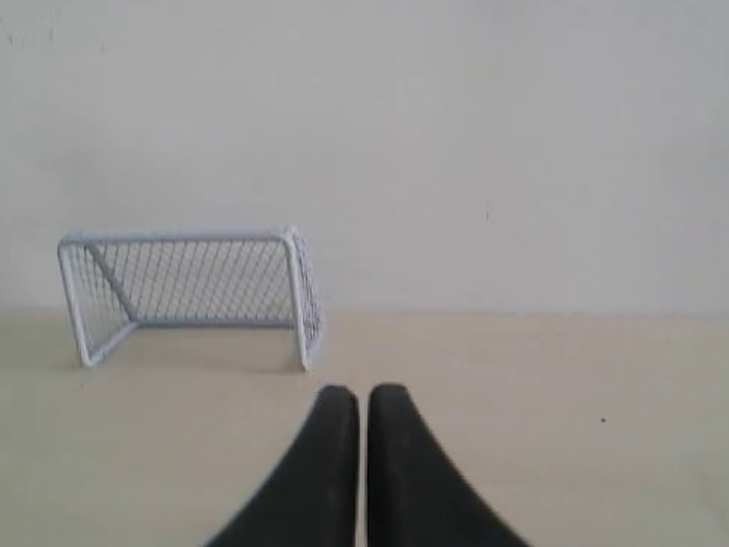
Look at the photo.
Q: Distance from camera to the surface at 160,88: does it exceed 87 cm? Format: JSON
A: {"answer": false}
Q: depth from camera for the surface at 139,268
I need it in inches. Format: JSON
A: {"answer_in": 29.2}
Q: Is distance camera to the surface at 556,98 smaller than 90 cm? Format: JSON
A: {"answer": true}
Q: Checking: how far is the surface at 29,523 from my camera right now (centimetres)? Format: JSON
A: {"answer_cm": 48.8}
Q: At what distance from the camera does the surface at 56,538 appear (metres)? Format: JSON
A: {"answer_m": 0.471}
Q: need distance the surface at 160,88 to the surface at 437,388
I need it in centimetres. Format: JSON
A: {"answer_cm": 37.1}
